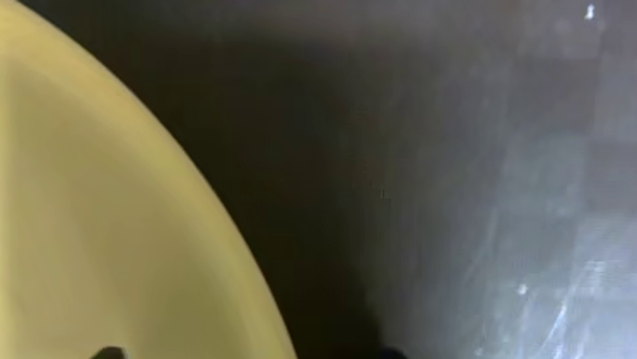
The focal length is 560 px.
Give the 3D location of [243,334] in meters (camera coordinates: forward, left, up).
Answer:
(0.098, 0.014, -0.028)

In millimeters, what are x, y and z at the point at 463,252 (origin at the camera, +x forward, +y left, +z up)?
(99, -24, -12)

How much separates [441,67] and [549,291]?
4.2cm

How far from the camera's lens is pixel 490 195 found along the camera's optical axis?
98 millimetres

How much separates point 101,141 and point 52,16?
0.026 meters

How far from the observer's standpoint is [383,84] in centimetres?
9.7

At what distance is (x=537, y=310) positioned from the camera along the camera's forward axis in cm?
9.9

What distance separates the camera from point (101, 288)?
0.100 meters

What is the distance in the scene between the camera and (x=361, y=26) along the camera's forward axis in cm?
9.6

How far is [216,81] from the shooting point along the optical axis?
98mm

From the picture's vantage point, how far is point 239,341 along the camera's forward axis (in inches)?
3.87

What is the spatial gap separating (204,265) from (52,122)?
3.8 cm

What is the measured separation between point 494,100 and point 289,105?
0.034 m

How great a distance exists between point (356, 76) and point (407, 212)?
0.025 metres

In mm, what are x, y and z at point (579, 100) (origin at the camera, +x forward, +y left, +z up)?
(95, -41, 13)

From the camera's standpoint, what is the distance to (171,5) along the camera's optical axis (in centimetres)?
9.7

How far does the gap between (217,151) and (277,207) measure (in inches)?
0.58

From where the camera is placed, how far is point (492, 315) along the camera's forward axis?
10.0 cm
